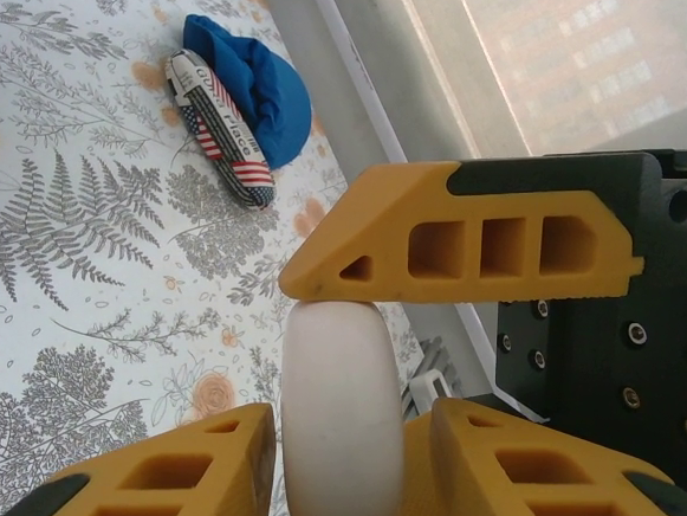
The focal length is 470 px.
Prompt: Distance from the spot at (348, 23) to the spot at (228, 418)?
(A) 122 cm
(B) 193 cm
(C) 77 cm
Response: C

Prompt: Less than 20 cm between the lens and the white disc @ (339, 415)?
(A) No
(B) Yes
Response: B

Prompt: Looking at this photo, would you say the spot at (348, 23) is nearer to the camera than the spot at (334, 426)?
(A) No
(B) Yes
Response: A

Prompt: Roughly how far is the white disc @ (339, 415) from the spot at (609, 230) in the actual scene?
(A) 6 cm
(B) 3 cm
Response: A

Prompt: Seen from the camera, which is farther off, the spot at (641, 356) or the spot at (609, 230)?
(A) the spot at (641, 356)
(B) the spot at (609, 230)
Response: A

Prompt: Which one is deeper in the image, the spot at (228, 418) or the spot at (56, 123)?
(A) the spot at (228, 418)
(B) the spot at (56, 123)
Response: B

